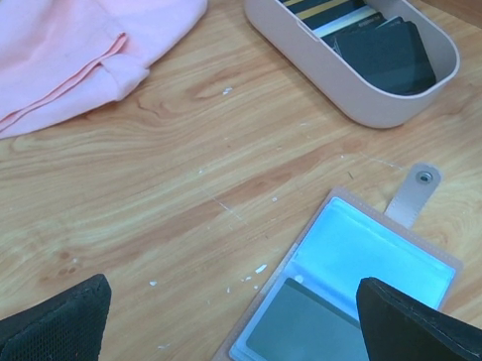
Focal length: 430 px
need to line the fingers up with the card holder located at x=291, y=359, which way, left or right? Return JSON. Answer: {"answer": "right"}
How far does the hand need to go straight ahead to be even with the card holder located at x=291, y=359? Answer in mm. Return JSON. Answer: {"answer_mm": 22}
